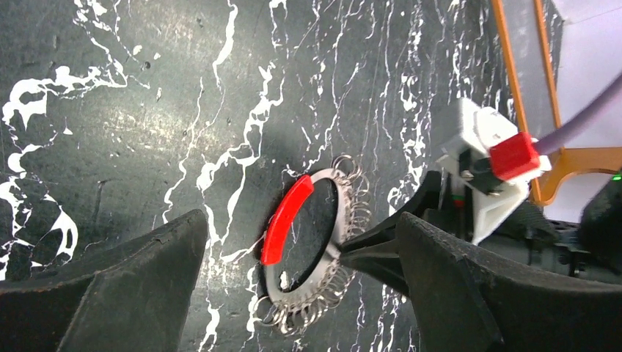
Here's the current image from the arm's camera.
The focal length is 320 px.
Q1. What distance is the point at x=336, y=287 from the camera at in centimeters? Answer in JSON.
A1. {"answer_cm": 31.1}

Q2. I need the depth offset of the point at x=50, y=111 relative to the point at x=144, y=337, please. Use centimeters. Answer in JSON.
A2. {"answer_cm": 8.3}

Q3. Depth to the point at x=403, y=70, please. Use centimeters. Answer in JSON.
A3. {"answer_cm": 36.5}

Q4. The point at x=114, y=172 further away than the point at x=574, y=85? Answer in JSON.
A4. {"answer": false}

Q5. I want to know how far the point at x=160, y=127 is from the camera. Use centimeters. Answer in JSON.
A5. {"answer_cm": 20.8}

